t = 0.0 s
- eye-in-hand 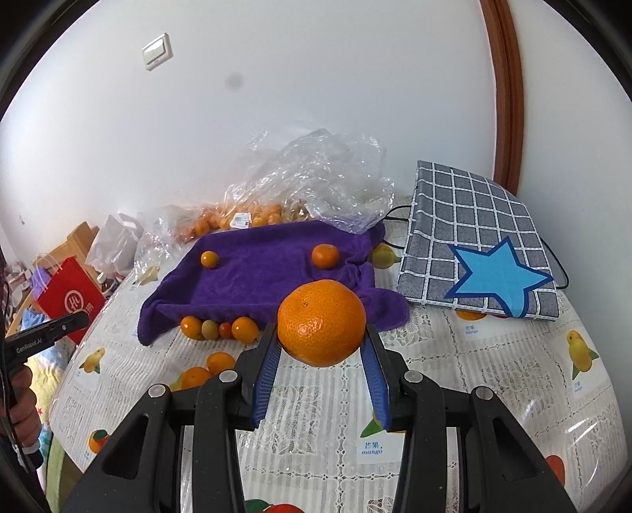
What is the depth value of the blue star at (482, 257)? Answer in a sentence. I'd say 29.8 cm.
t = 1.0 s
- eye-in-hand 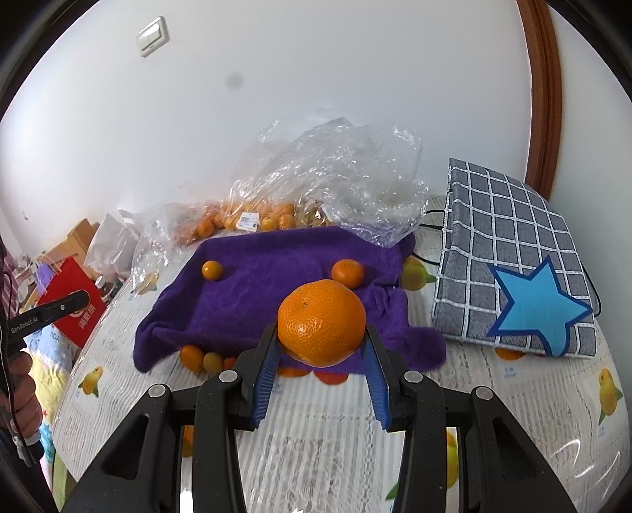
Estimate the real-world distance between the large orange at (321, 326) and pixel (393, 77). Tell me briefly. Approximately 46.9 cm.
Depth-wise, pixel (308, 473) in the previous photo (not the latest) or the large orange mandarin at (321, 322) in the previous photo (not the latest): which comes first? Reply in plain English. Looks like the large orange mandarin at (321, 322) in the previous photo (not the latest).
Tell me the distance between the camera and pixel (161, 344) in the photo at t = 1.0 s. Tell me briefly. 26.4 cm from the camera.
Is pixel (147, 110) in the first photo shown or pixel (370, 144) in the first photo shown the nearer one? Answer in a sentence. The closer one is pixel (370, 144) in the first photo shown.
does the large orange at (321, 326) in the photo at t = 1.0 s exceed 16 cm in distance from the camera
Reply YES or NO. NO
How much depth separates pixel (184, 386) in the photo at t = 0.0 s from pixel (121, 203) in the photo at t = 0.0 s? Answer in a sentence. It's 42.5 cm farther away.
